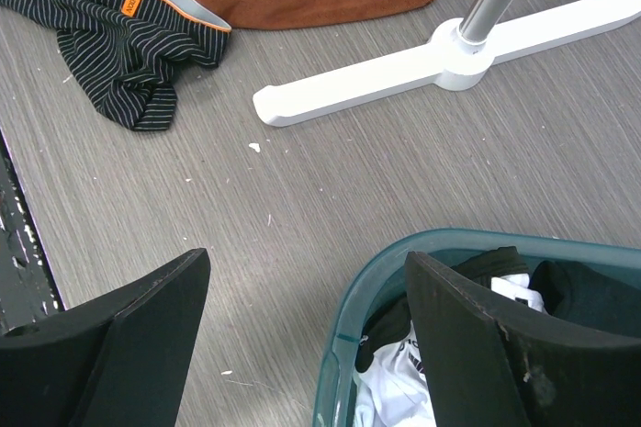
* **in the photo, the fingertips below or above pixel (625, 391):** above
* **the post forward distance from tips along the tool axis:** 21.3 centimetres
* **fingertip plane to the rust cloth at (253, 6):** 27.1 centimetres
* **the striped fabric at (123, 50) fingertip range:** 26.9 centimetres
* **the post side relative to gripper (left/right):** right
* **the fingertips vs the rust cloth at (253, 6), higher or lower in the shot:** lower
